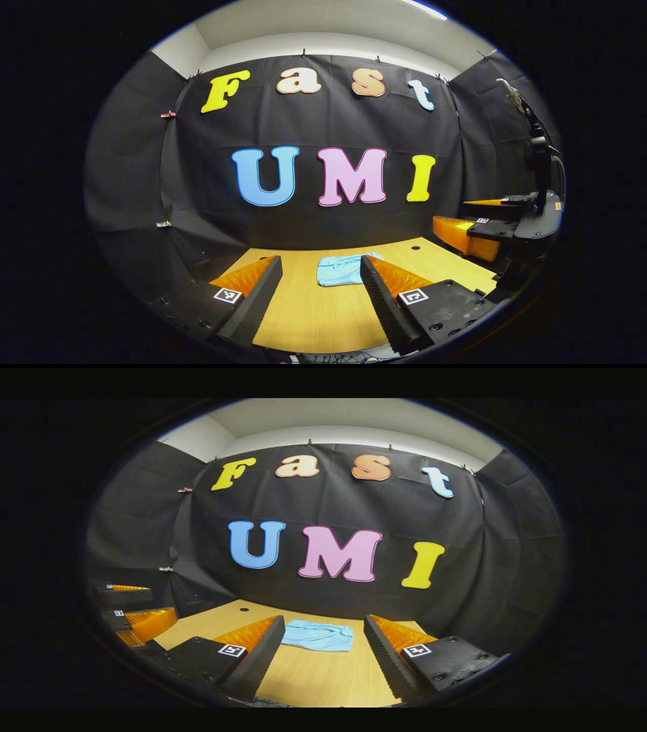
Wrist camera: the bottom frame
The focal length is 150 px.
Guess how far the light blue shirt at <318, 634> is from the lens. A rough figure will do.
668 millimetres
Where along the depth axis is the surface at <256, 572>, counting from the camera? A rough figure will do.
824 millimetres
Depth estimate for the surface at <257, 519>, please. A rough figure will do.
773 millimetres
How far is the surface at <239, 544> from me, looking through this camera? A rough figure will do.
775 millimetres
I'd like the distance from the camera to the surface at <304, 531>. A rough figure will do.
722 millimetres
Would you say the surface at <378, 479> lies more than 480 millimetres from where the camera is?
yes
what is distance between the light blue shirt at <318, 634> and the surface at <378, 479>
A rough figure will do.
948 millimetres
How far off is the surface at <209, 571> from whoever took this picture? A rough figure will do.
766 millimetres
